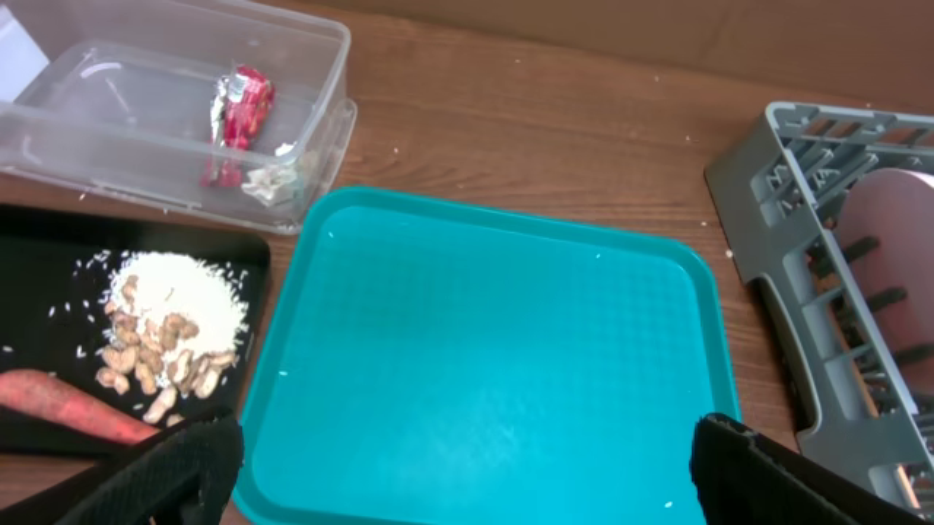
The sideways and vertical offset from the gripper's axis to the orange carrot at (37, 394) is 29 cm left and 15 cm down.
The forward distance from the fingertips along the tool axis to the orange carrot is 18 cm.
